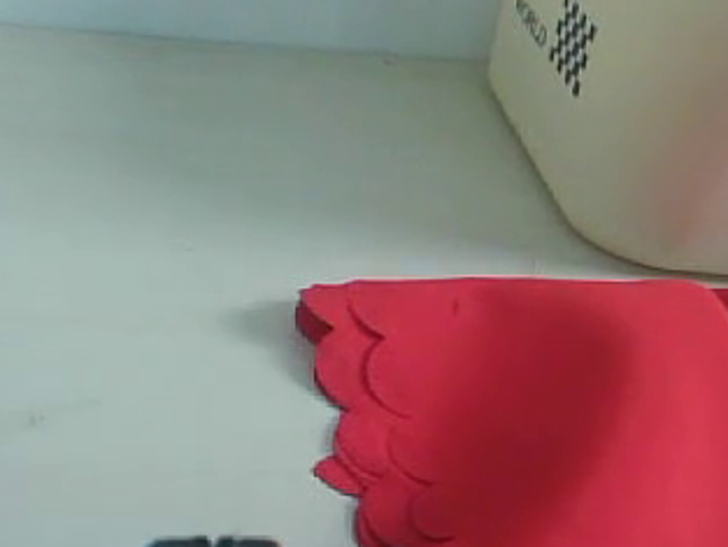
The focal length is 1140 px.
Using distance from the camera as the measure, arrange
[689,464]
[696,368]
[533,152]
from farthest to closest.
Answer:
[533,152] → [696,368] → [689,464]

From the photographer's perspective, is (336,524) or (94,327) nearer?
(336,524)

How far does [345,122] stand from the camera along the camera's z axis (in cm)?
60.6

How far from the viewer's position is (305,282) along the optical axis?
0.47 metres

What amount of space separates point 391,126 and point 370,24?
96 millimetres

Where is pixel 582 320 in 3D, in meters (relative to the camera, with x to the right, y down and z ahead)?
(0.082, 0.018, 0.449)

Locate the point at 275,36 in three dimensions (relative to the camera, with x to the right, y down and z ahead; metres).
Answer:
(-0.052, -0.138, 0.671)

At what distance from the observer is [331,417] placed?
0.40 metres

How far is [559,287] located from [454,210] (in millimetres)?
92

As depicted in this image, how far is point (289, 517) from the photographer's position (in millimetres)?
358

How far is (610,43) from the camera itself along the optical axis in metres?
0.52

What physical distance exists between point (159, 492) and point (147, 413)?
0.04 metres

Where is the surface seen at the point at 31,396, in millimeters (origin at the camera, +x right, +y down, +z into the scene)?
(-114, 42, 382)

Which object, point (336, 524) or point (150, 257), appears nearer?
point (336, 524)

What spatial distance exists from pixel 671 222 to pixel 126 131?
253 millimetres

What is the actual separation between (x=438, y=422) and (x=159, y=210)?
17.0 cm

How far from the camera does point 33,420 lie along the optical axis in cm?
37.2

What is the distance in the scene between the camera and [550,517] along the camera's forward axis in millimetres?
364

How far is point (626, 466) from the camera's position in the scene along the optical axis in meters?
0.39

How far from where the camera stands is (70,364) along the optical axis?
15.74 inches

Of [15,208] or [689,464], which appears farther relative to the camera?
[15,208]

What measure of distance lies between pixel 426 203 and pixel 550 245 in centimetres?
5.9

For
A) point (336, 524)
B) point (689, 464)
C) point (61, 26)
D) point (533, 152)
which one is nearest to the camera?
point (336, 524)
